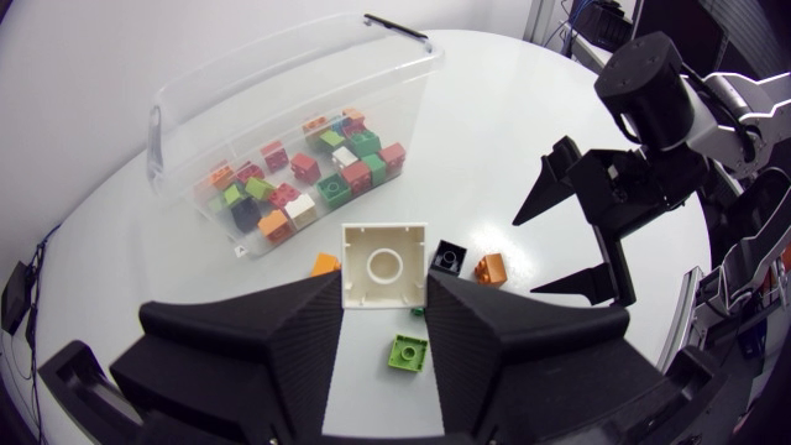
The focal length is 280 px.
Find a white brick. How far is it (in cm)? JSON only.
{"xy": [384, 262], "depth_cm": 10.7}
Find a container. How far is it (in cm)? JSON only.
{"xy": [249, 92], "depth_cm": 30.4}
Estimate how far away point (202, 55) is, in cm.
41.8
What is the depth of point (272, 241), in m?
0.298
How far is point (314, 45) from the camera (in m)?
0.317
